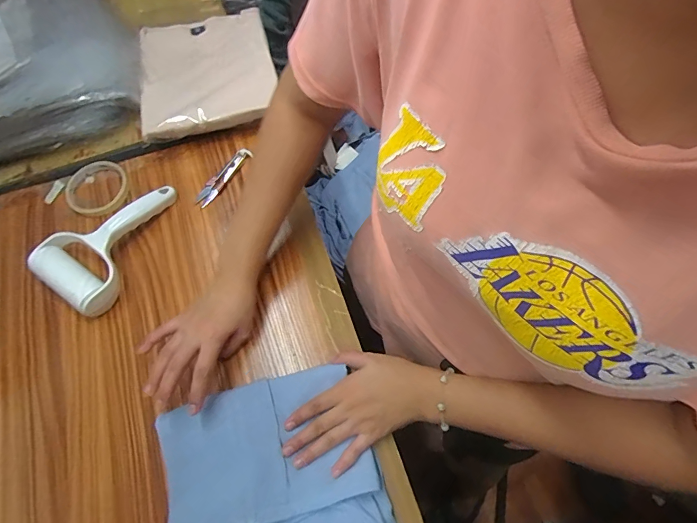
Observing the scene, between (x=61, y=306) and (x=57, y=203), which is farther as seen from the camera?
(x=57, y=203)

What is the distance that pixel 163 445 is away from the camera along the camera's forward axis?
40.3cm

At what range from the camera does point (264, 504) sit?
374 mm

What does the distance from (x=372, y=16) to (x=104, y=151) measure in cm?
52.4

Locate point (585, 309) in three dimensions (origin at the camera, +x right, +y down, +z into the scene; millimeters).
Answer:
(116, 24, 192)

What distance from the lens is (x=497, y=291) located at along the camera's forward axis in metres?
0.229

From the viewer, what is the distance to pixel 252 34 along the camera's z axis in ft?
2.242

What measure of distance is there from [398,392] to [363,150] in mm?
697

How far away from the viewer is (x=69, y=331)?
1.613 ft

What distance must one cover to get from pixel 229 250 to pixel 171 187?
0.583 ft

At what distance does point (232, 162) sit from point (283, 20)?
64.7 centimetres

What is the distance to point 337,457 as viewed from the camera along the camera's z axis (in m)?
0.400

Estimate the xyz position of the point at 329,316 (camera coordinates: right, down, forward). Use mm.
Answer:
(-24, 68, 484)

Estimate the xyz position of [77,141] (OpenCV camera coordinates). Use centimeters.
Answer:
(-40.5, -17.9, 58.5)

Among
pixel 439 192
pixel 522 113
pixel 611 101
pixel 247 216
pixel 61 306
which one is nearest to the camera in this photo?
pixel 611 101

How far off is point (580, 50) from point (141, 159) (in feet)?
1.977

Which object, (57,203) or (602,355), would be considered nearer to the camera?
(602,355)

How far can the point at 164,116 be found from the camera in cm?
56.7

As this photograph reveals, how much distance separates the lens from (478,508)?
3.714ft

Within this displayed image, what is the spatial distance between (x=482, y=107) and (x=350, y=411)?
0.323 metres

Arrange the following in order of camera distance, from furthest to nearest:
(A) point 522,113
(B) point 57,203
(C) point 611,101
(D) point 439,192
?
(B) point 57,203 → (D) point 439,192 → (A) point 522,113 → (C) point 611,101

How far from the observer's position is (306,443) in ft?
1.332
